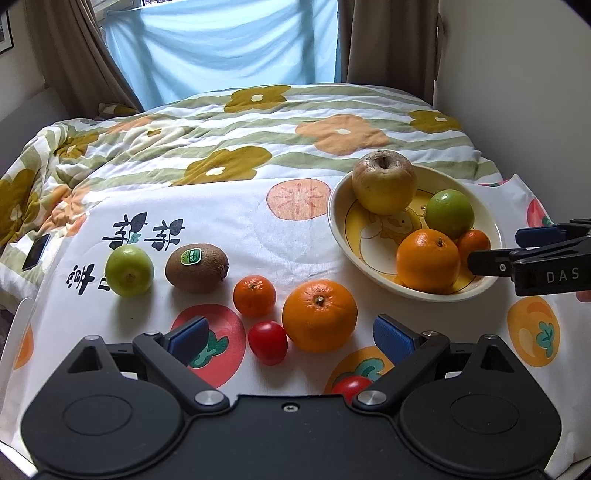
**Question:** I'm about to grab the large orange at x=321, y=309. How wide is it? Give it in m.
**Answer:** Close to 0.056 metres.

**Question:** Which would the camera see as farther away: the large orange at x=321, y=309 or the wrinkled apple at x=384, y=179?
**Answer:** Farther: the wrinkled apple

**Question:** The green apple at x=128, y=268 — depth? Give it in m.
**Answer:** It's roughly 0.232 metres from the lens.

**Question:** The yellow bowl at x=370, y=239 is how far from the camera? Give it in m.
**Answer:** Roughly 0.280 metres from the viewpoint.

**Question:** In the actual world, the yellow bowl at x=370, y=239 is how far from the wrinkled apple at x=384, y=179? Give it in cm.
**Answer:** I get 6.5 centimetres.

